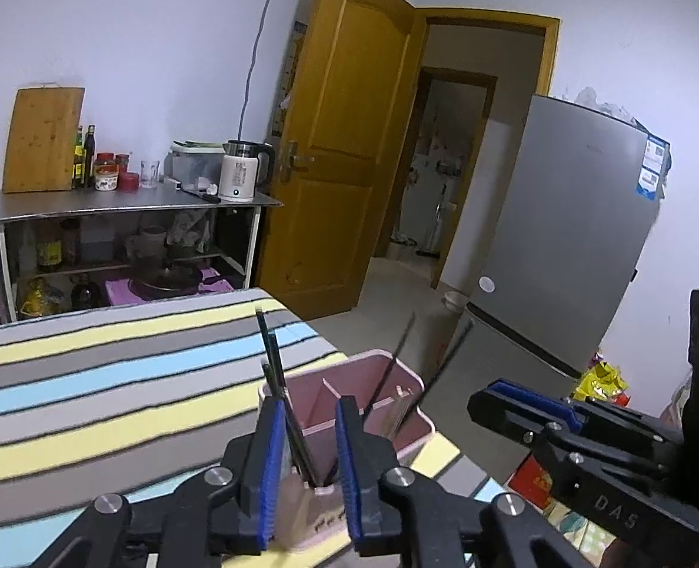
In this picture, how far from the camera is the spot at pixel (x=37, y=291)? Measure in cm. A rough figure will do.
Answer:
112 cm
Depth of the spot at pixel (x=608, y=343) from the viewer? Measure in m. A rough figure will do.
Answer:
1.19 m
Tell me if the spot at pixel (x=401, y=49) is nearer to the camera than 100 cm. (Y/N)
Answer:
N
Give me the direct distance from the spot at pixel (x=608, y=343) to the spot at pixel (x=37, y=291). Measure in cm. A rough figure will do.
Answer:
240 cm
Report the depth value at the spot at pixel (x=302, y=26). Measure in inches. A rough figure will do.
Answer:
63 in
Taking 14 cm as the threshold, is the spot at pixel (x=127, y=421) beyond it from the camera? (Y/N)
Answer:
Y
